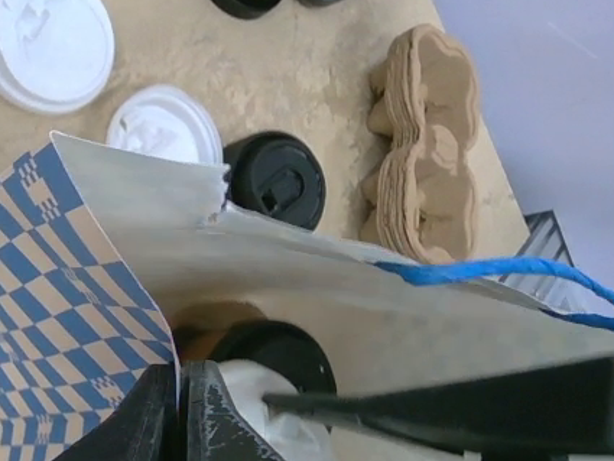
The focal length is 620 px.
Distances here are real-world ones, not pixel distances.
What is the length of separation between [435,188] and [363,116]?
0.094 meters

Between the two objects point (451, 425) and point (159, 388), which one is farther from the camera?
point (451, 425)

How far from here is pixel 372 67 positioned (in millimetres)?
619

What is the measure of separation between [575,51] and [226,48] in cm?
40.4

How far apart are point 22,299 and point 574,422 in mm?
144

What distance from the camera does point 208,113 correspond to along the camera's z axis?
0.472 meters

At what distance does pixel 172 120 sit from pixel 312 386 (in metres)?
0.263

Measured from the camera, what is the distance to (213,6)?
0.488m

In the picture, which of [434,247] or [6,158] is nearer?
[6,158]

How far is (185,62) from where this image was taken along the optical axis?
1.515ft

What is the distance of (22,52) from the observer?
0.346 meters

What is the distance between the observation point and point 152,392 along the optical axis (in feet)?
0.368

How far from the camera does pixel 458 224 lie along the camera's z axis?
1.895 feet

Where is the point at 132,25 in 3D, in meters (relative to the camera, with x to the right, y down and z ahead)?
(-0.124, -0.144, 0.432)

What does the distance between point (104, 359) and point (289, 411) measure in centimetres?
7.6

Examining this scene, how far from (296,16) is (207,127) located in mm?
164

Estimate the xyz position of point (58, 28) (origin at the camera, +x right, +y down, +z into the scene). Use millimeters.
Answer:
(-149, -121, 362)

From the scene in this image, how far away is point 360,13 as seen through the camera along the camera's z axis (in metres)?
0.617

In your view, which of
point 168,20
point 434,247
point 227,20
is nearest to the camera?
point 168,20

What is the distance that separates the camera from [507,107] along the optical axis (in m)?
0.775

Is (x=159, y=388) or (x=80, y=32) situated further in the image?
(x=80, y=32)

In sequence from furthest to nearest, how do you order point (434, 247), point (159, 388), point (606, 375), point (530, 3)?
point (530, 3), point (434, 247), point (606, 375), point (159, 388)

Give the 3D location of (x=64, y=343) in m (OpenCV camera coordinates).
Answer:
(-0.067, 0.031, 0.163)
